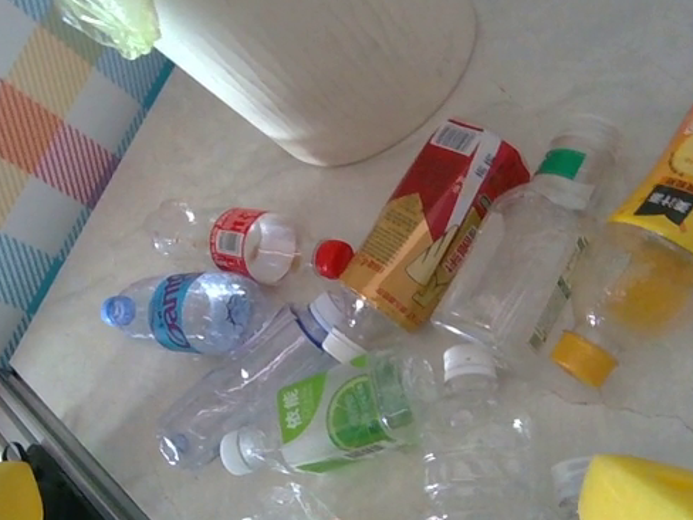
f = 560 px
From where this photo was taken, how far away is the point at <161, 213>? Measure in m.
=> roughly 0.563 m
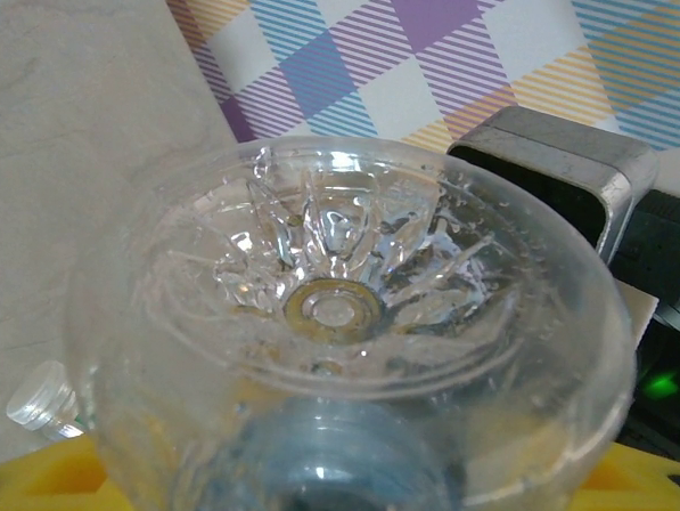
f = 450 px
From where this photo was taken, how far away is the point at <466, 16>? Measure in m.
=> roughly 0.549 m
